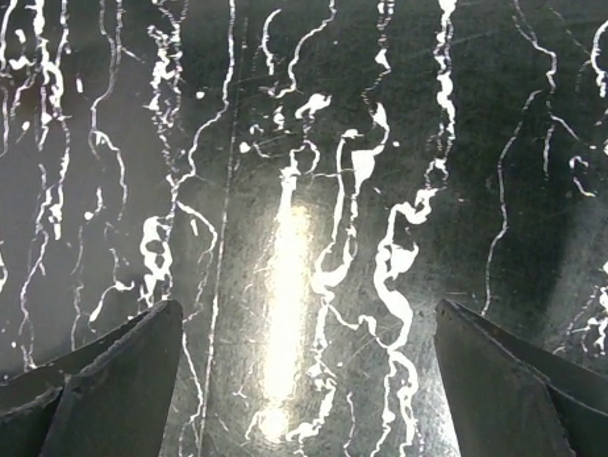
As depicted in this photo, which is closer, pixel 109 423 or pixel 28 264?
pixel 109 423

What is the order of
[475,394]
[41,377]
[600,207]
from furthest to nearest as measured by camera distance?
[600,207] > [475,394] > [41,377]

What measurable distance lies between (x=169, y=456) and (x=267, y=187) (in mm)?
210

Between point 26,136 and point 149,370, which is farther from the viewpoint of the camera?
point 26,136

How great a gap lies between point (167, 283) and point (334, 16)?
20.9 centimetres

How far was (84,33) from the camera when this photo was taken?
37.8 centimetres

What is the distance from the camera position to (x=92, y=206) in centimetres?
38.3

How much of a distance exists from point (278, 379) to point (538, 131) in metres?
0.22

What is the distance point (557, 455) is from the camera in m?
0.07

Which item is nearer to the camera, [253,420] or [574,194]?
[574,194]

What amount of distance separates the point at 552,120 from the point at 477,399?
21.6 centimetres

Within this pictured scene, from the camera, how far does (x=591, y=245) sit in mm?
273

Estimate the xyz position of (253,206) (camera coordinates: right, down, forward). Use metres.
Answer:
(-0.033, -0.014, 0.339)

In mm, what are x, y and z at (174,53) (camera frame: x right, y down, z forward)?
(-88, -119, 354)

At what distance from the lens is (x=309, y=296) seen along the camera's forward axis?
32.8 cm

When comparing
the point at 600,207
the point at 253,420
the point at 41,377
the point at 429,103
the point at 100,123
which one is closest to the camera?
the point at 41,377

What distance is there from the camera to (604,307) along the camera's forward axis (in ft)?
0.89

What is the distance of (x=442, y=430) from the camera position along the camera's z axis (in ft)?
0.99

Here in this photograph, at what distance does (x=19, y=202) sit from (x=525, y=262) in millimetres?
371

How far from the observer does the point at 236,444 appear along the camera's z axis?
35.1 centimetres

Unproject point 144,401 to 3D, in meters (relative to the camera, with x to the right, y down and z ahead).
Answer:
(-0.036, 0.039, 0.115)

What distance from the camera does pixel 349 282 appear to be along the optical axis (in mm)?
319

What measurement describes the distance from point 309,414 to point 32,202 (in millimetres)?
267
